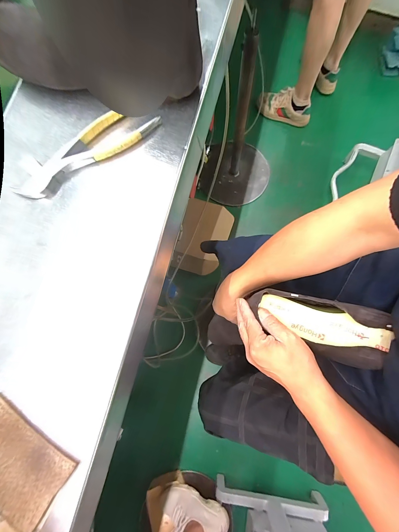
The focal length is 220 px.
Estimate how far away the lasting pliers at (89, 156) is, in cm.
27.1
